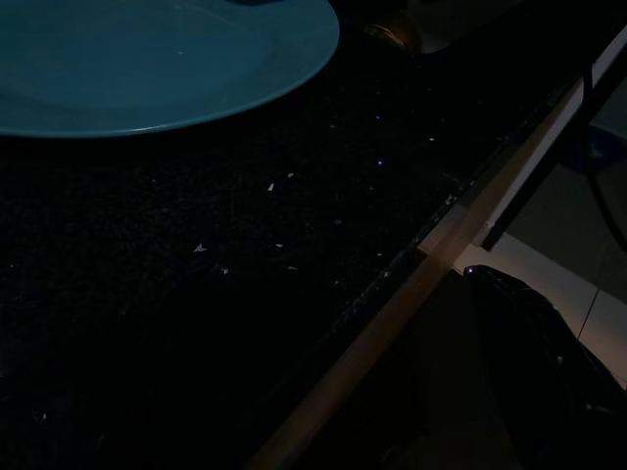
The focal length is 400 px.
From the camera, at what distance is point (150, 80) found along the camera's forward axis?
7.51 inches

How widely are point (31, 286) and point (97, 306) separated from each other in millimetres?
21

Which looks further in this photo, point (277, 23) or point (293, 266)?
point (277, 23)

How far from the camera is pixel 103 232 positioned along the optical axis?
13.3 centimetres

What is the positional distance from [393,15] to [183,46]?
0.489 ft

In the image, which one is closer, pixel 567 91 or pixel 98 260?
pixel 98 260

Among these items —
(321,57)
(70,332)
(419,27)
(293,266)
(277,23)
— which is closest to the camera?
(70,332)

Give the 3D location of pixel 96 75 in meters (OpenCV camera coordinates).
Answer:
(-0.102, -0.071, 0.186)

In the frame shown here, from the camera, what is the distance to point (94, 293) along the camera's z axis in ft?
0.39

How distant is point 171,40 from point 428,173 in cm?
15.3

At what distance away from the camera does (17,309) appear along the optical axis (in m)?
0.11

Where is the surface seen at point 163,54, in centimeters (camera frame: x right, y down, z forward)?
(-7.9, -8.9, 20.6)

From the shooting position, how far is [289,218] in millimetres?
148

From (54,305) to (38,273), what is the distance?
0.01 meters

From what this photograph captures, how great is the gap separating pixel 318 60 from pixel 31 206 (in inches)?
5.42

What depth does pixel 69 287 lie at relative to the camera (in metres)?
0.12

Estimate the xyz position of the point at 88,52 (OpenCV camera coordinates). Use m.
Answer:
(-0.112, -0.086, 0.196)

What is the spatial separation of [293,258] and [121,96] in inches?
4.50

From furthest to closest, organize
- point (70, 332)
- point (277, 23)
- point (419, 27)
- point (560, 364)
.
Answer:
1. point (419, 27)
2. point (277, 23)
3. point (70, 332)
4. point (560, 364)

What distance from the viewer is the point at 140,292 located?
0.12m

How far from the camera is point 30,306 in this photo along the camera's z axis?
11.3 centimetres

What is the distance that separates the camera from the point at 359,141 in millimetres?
184
